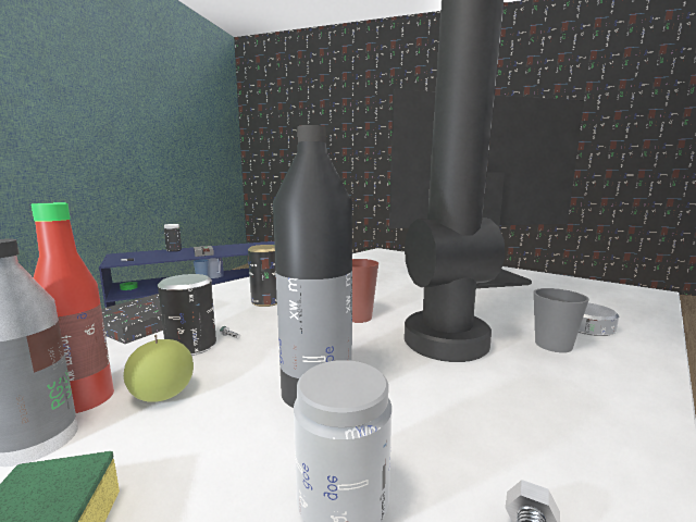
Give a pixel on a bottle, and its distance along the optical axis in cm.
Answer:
(73, 307), 37.8 cm

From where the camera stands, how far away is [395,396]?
16.93 inches

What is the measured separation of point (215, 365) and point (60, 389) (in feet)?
0.604

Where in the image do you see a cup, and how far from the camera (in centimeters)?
[558, 318], 52.6 centimeters

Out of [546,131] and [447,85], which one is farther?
[546,131]

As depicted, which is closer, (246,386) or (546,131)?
(246,386)

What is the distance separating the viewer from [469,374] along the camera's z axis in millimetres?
479

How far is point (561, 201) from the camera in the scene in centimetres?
96.1

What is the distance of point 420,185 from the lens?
34.17 inches

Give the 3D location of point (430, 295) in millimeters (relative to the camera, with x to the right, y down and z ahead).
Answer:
(124, 52, 536)

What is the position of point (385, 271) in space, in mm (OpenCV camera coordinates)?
(110, 30, 1042)

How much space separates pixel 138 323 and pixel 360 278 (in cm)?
37.6

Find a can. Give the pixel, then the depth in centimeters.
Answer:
(262, 275), 72.2 centimeters

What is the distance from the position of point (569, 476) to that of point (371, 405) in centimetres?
21.5

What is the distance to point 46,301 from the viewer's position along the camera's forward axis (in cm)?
33.0

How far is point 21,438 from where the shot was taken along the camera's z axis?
1.052 feet

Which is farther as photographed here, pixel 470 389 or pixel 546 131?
pixel 546 131

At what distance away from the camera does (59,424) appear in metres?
0.343

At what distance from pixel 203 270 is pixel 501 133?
4.254 feet

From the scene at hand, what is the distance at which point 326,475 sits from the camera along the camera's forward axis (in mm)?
242
